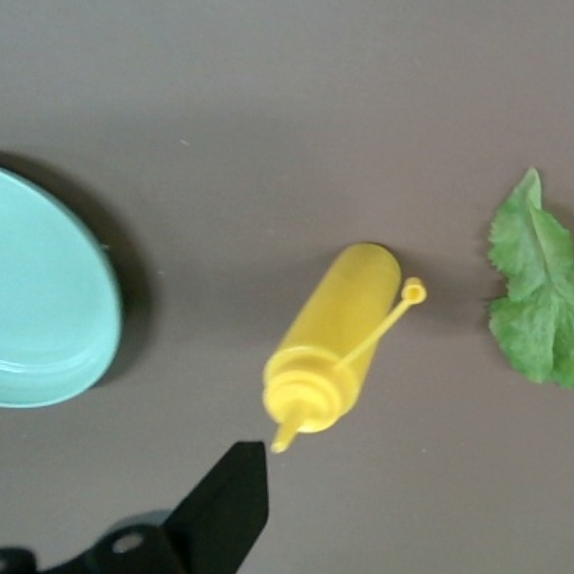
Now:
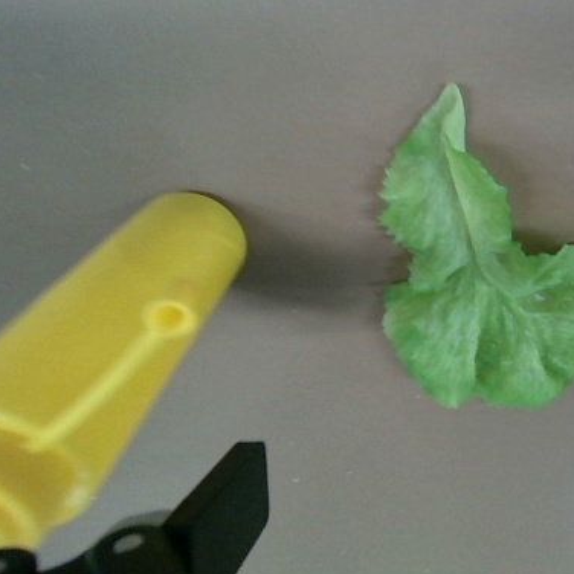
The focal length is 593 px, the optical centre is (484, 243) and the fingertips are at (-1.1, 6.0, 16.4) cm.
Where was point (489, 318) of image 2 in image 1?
[560, 320]
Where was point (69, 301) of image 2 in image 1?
[327, 301]
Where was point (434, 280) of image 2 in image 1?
[523, 294]
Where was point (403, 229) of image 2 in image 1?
[503, 261]
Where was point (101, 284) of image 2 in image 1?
[340, 293]
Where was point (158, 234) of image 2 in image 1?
[358, 266]
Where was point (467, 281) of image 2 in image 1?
[545, 295]
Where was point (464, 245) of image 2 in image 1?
[543, 270]
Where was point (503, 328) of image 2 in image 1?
[570, 328]
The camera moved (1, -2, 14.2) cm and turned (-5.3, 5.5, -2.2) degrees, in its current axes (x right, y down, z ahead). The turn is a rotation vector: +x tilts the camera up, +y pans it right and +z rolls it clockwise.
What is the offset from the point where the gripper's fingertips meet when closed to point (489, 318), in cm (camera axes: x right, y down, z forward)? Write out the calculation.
In image 1: (560, 320)
Lens distortion: small
With the camera's turn undone = (560, 320) rotated by (5.3, -5.5, 2.2) degrees = (500, 266)
Parallax in y = 266 − 318 = -52 px
Pixels from centre = 266 − 243 = 23 px
Depth = (focal length × move down − pixels from centre × move ahead) / parallax = (593 × (-2) − 23 × 14.2) / (-52) = (-1186 − 326.6) / (-52) = -1512.6 / (-52) = 29.1 cm
Right of the camera = (x − centre x) × depth / focal length = (489 − 484) × 29.1 / 593 = 0.2 cm
Down from the camera = (y − centre y) × depth / focal length = (318 − 243) × 29.1 / 593 = 3.7 cm
Offset = (right, down, depth) − fingertips = (0.2, 3.7, 29.1) − (-1.1, 6.0, 16.4) = (1.3, -2.3, 12.7) cm
Is that point where the fingertips would close? no
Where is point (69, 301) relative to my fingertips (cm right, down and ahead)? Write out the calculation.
In image 1: (327, 301)
Lens distortion: small
With the camera's turn undone = (327, 301) rotated by (5.3, -5.5, 2.2) degrees = (264, 240)
Parallax in x = 264 − 69 = 195 px
Pixels from centre = 264 − 484 = -220 px
Depth = (focal length × move right − pixels from centre × move ahead) / parallax = (593 × 1 − (-220) × 14.2) / 195 = (593 − (-3124)) / 195 = 3717 / 195 = 19.1 cm
Right of the camera ≈ -13.6 cm
Down from the camera ≈ 1.9 cm
Offset = (right, down, depth) − fingertips = (-13.6, 1.9, 19.1) − (-1.1, 6.0, 16.4) = (-12.5, -4.1, 2.7) cm
Is that point where the fingertips would close? no
